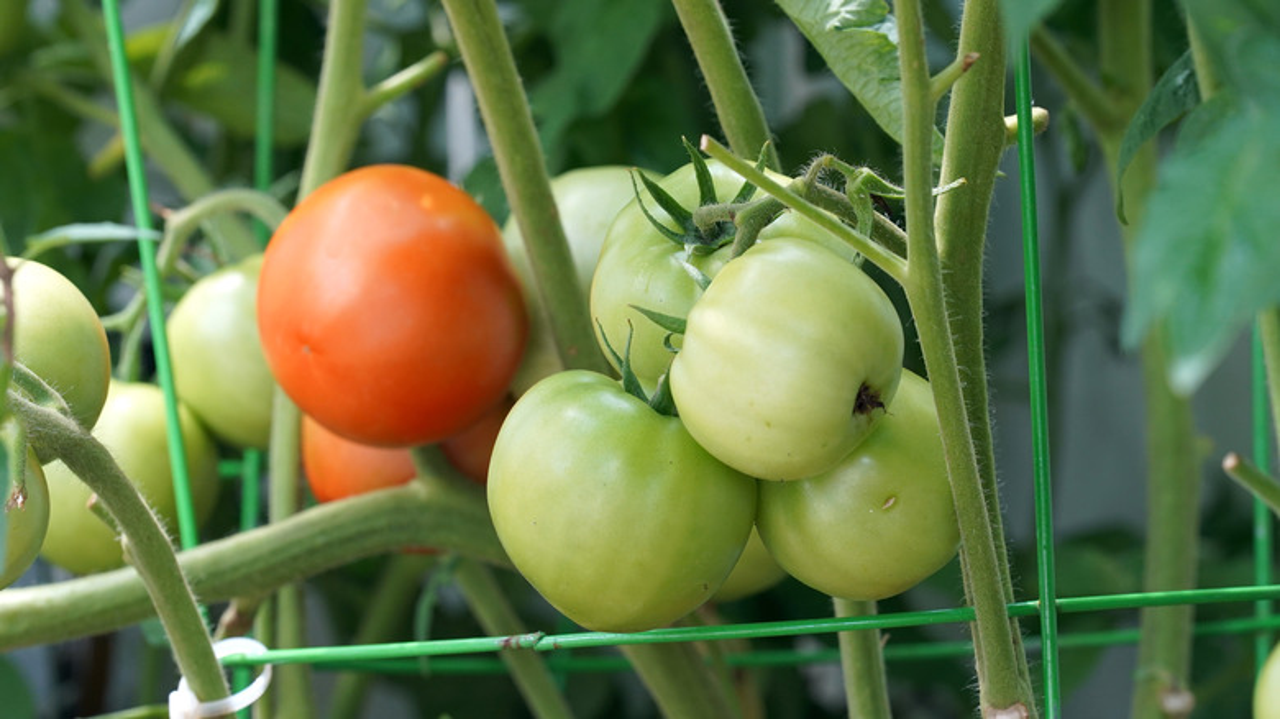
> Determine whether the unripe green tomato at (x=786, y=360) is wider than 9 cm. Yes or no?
no
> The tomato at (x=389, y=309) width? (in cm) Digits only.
8.1
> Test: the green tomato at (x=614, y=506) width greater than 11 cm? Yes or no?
no
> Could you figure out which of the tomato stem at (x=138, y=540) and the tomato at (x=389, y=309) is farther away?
tomato
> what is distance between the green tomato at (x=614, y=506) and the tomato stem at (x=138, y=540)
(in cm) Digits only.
12.8
